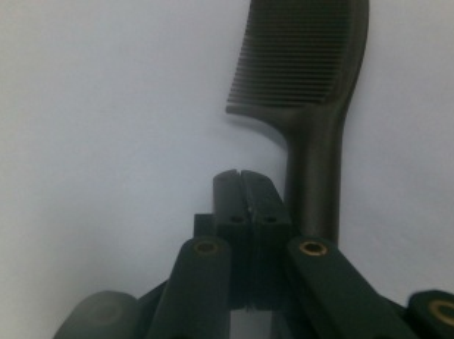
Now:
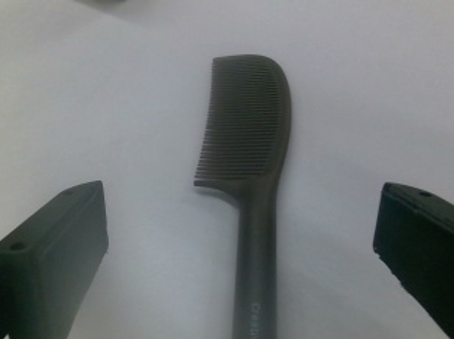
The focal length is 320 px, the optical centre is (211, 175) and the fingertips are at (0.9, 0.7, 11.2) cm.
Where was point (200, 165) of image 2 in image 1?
[235, 85]
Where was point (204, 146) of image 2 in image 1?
[242, 59]
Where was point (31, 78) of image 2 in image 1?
out of view
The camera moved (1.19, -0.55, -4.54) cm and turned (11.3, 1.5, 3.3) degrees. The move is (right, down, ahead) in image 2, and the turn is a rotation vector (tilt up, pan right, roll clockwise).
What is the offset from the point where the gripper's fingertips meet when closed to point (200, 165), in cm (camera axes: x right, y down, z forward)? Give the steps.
Match in image 1: (235, 85)
Lens distortion: small
Corrected for the turn = (235, 85) rotated by (-11.3, -1.5, -3.3) degrees = (223, 149)
Shift in x = 223 - 200 = 23 px
Pixels from centre = 223 - 211 = 12 px
Depth = (focal length × move right - pixels from centre × move ahead) / shift = (320 × 1.19 - 12 × (-4.54)) / 23 = (380.8 - (-54.48)) / 23 = 435.28 / 23 = 18.9 cm
Right of the camera = (x - centre x) × depth / focal length = (200 - 211) × 18.9 / 320 = -0.6 cm
Down from the camera = (y - centre y) × depth / focal length = (165 - 175) × 18.9 / 320 = -0.6 cm
From the fingertips = (right, down, depth) - fingertips = (-0.6, -0.6, 18.9) - (0.9, 0.7, 11.2) = (-1.5, -1.3, 7.7) cm
Between the fingers? no
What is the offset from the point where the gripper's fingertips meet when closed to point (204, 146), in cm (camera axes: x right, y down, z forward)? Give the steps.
Match in image 1: (242, 59)
Lens distortion: small
Corrected for the turn = (242, 59) rotated by (-11.3, -1.5, -3.3) degrees = (228, 125)
Shift in x = 228 - 204 = 24 px
Pixels from centre = 228 - 211 = 17 px
Depth = (focal length × move right - pixels from centre × move ahead) / shift = (320 × 1.19 - 17 × (-4.54)) / 24 = (380.8 - (-77.18)) / 24 = 457.98 / 24 = 19.1 cm
Right of the camera = (x - centre x) × depth / focal length = (204 - 211) × 19.1 / 320 = -0.4 cm
Down from the camera = (y - centre y) × depth / focal length = (146 - 175) × 19.1 / 320 = -1.7 cm
From the fingertips = (right, down, depth) - fingertips = (-0.4, -1.7, 19.1) - (0.9, 0.7, 11.2) = (-1.3, -2.4, 7.9) cm
Between the fingers? no
